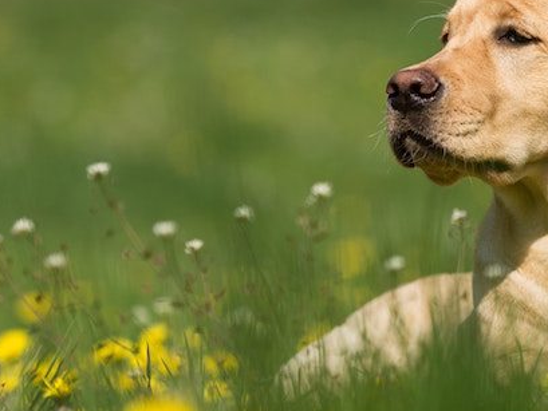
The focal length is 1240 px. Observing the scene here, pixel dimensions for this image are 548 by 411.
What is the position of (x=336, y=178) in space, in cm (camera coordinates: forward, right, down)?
(798, 41, -17)

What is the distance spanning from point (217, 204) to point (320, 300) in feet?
2.11

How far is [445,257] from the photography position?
3.70 meters

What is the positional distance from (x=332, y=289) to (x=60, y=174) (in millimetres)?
4356

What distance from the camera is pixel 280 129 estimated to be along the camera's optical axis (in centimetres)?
926

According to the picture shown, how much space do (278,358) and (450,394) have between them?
28.2 inches

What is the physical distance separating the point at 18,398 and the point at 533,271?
1.39 m

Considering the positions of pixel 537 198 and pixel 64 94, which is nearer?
pixel 537 198

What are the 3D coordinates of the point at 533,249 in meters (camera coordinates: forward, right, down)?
(3.19, 0.67, 0.11)

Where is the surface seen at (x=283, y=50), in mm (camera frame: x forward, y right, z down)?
(12394, 93, -1544)

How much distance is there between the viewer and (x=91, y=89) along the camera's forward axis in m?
11.3

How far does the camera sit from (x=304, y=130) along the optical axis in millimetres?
9387

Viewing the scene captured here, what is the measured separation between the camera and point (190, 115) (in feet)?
10.4

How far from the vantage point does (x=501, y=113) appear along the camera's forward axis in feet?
10.2

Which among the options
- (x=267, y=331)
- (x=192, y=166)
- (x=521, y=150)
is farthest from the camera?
(x=192, y=166)

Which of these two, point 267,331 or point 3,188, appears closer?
point 267,331

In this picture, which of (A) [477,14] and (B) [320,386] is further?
(A) [477,14]

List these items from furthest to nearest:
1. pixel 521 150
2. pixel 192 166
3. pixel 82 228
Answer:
pixel 82 228 > pixel 192 166 > pixel 521 150

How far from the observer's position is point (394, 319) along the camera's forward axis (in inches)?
99.2

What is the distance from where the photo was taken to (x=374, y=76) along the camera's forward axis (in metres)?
11.3

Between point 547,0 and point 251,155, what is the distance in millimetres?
5157

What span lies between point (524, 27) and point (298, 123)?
20.9 feet

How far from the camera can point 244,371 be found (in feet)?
7.63
